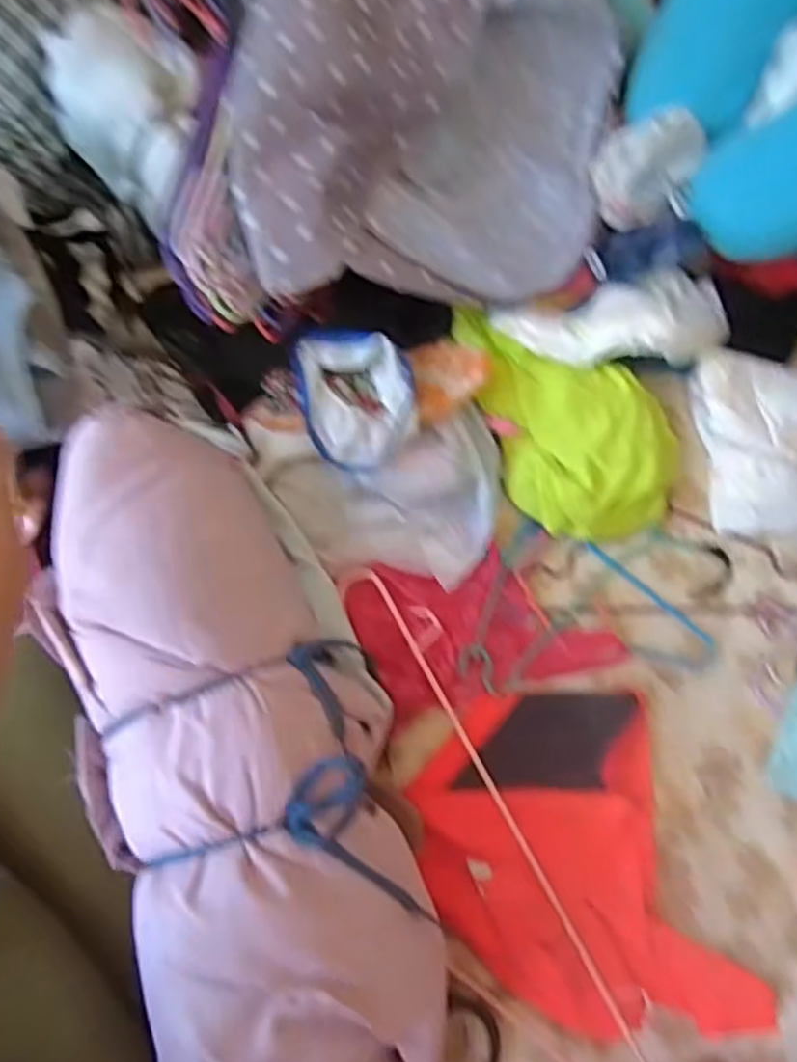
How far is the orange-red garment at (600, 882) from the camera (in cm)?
55.6
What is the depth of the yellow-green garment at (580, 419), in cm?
62.3
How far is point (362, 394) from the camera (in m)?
0.549
